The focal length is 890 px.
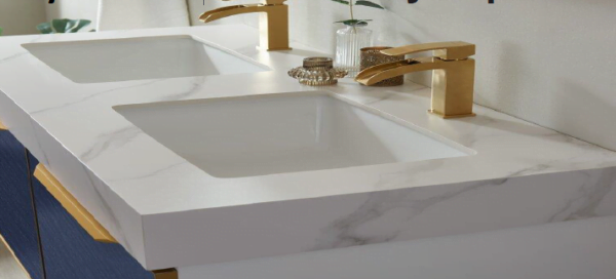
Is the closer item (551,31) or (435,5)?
(551,31)

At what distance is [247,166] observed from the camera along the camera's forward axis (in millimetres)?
1465

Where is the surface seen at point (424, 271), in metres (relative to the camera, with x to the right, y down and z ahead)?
(0.14, 0.16, 1.05)

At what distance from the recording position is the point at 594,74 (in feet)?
3.84

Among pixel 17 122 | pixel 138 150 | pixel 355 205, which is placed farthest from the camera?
pixel 17 122

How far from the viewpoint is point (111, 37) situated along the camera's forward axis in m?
2.12

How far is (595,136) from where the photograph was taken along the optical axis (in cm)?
119

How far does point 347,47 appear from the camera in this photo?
166cm

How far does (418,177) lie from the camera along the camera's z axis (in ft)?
3.37

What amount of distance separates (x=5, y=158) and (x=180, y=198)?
86 cm

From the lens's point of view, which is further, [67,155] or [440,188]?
[67,155]

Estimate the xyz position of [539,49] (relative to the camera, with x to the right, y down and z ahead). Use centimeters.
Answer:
(33, -13, 127)

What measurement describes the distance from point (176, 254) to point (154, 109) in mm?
542

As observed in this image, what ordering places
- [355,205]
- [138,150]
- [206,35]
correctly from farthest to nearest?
[206,35] → [138,150] → [355,205]

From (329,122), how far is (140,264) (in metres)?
0.60

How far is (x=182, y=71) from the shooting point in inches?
83.9

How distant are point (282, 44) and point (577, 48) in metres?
0.87

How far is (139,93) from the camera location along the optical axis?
150cm

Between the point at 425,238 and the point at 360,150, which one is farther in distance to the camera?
the point at 360,150

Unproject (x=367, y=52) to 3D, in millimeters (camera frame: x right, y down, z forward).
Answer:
(105, -154, 1578)

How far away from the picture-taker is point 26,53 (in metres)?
1.88

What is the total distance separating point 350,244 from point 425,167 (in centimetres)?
15

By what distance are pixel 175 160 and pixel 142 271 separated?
0.17 meters
